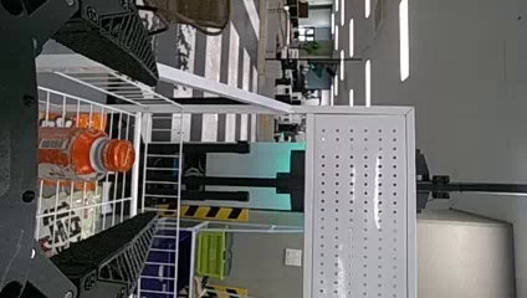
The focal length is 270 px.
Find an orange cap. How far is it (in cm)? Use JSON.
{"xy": [119, 155], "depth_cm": 30.4}
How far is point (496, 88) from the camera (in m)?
2.09
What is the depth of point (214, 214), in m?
2.16
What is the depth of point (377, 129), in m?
0.48
